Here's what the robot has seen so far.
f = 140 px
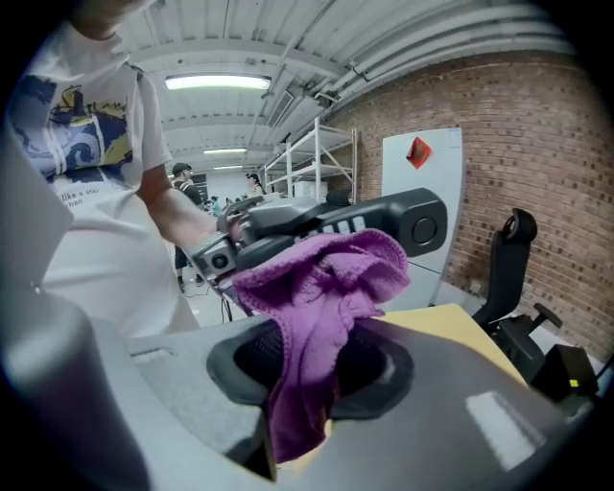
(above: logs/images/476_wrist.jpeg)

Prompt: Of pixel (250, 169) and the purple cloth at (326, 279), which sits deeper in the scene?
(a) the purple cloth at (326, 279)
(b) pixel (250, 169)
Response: (b) pixel (250, 169)

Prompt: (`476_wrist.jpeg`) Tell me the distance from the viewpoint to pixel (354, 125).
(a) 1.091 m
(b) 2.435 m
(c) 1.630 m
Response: (c) 1.630 m

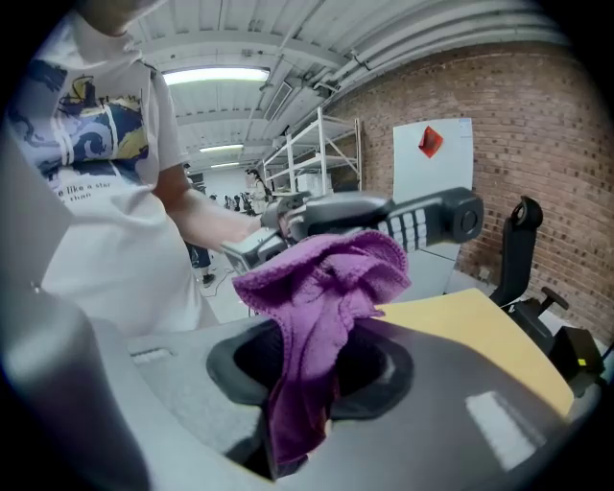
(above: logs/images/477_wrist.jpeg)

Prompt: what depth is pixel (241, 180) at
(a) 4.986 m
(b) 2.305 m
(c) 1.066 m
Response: (a) 4.986 m

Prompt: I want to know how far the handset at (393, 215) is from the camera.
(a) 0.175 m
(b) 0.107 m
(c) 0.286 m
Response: (b) 0.107 m

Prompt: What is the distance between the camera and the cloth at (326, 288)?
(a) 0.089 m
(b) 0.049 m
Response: (a) 0.089 m

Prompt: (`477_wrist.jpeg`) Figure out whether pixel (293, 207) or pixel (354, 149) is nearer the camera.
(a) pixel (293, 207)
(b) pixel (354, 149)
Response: (a) pixel (293, 207)

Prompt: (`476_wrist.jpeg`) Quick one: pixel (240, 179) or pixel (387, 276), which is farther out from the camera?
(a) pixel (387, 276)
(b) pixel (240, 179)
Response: (b) pixel (240, 179)

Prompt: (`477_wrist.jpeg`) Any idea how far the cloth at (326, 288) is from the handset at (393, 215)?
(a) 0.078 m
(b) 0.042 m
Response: (a) 0.078 m

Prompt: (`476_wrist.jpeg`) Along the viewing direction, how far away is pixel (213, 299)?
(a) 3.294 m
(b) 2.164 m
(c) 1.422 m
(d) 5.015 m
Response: (c) 1.422 m

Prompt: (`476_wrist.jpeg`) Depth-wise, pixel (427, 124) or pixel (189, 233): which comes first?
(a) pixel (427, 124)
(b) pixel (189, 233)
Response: (b) pixel (189, 233)

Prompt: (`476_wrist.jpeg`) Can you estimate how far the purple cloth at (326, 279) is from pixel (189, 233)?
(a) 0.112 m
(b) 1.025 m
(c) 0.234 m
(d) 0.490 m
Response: (c) 0.234 m

